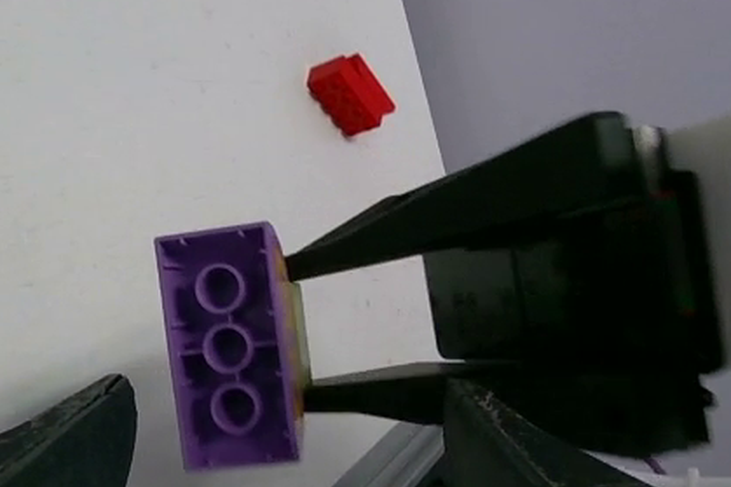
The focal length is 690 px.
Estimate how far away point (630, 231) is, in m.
0.167
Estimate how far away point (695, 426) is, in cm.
16.8
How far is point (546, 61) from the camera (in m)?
0.706
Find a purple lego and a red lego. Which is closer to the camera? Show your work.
Purple lego: pixel (225, 287), depth ≈ 18.6 cm
Red lego: pixel (346, 86), depth ≈ 52.8 cm
Depths: 18.6 < 52.8
Closer: purple lego
